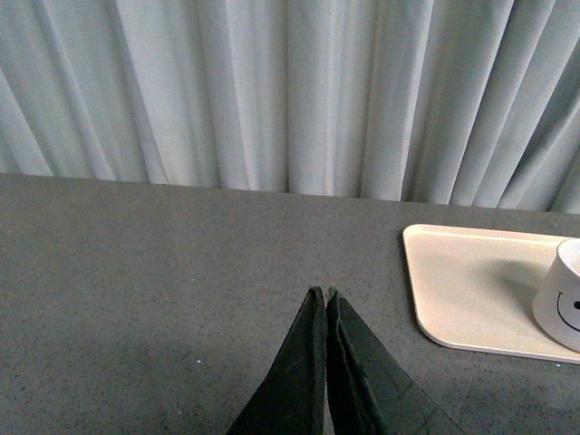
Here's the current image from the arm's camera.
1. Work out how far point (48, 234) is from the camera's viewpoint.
Roughly 54.2 cm from the viewpoint.
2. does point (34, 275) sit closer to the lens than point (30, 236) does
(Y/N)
Y.
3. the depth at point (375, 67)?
Maybe 53.1 cm.
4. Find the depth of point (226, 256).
About 50.0 cm.
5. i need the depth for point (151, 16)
The depth is 51.4 cm.
